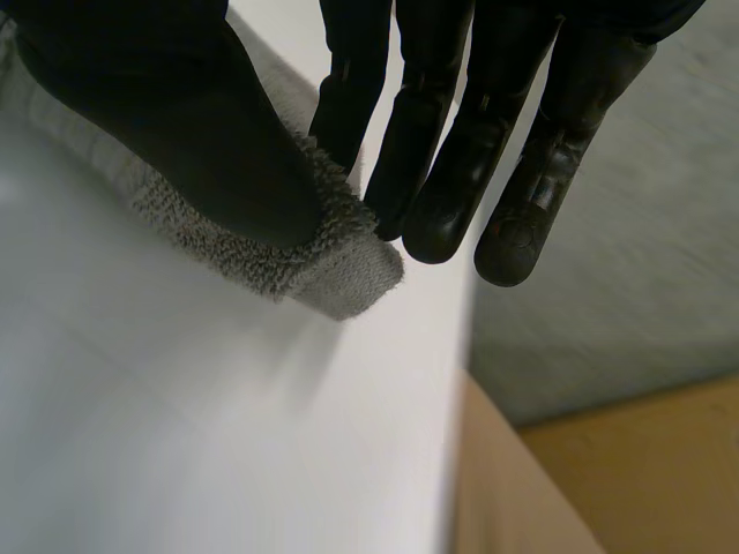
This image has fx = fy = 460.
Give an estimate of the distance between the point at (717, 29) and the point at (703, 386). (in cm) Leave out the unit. 53.1
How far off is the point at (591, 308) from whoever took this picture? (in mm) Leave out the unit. 731
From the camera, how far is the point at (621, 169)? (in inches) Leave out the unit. 23.1
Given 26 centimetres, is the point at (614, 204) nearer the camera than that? No.
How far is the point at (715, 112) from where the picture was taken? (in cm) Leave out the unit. 52.1
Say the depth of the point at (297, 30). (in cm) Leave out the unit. 33.0
